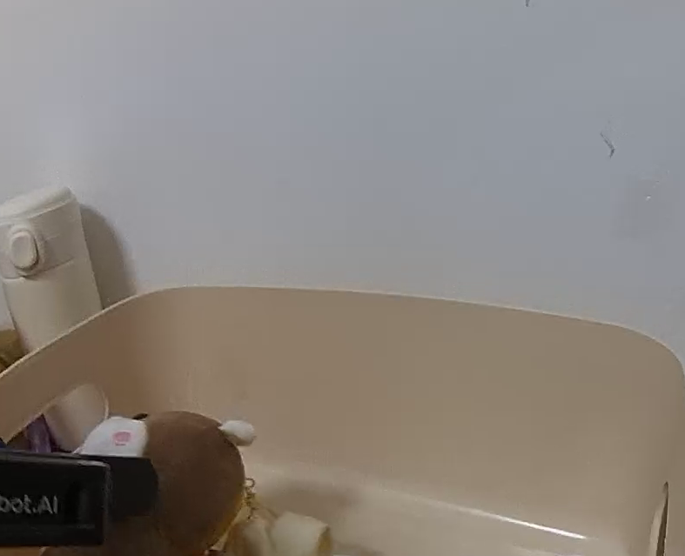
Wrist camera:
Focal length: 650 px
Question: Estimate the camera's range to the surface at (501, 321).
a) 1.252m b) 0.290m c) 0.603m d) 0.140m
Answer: b

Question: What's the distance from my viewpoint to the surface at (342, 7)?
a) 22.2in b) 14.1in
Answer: b

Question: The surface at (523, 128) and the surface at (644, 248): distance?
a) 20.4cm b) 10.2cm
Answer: b

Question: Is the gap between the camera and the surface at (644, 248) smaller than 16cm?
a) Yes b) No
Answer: b

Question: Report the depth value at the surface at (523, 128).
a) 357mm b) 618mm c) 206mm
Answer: a

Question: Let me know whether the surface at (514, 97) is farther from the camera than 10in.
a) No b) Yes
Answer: b

